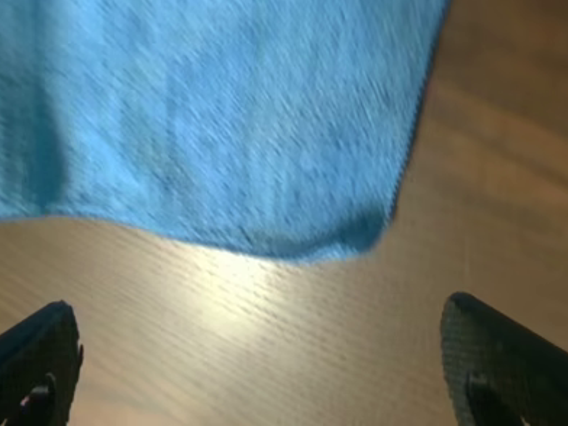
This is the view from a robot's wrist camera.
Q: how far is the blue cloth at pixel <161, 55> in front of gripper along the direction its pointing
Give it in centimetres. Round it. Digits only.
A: 13
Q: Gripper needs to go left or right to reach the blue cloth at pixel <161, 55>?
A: left
